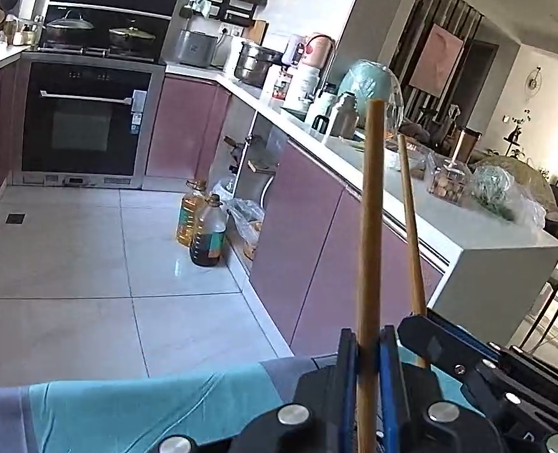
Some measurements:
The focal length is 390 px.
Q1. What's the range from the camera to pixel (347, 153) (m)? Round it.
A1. 1.2 meters

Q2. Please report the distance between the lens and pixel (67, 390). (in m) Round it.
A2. 0.3 meters

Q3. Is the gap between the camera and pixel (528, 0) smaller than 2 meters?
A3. no

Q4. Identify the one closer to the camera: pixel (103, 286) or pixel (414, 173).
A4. pixel (414, 173)

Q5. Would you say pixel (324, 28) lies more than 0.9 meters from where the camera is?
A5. yes

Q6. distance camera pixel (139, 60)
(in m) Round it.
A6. 2.0 meters

